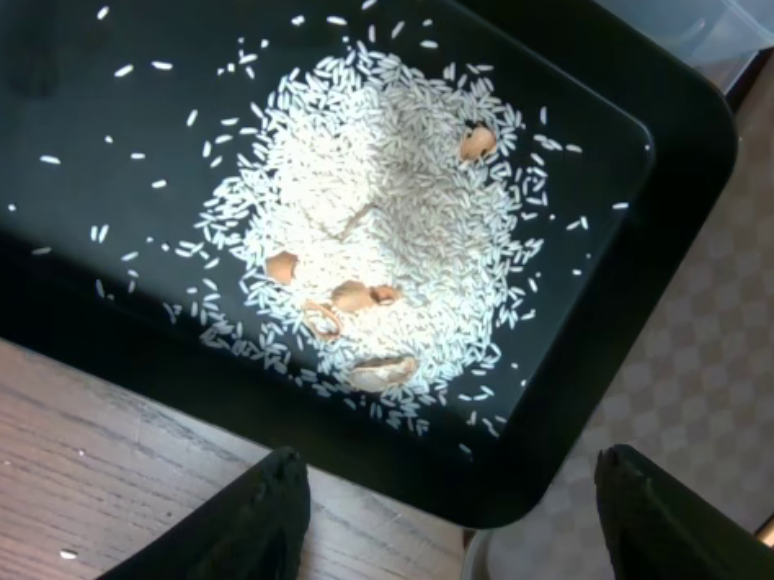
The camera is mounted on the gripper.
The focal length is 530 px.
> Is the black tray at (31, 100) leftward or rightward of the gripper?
left
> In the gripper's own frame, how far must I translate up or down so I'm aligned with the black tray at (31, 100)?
up by 1.9 inches
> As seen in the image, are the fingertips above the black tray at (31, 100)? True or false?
false
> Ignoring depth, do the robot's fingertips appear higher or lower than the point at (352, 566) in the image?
higher
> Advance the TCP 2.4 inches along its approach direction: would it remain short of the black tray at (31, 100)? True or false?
true
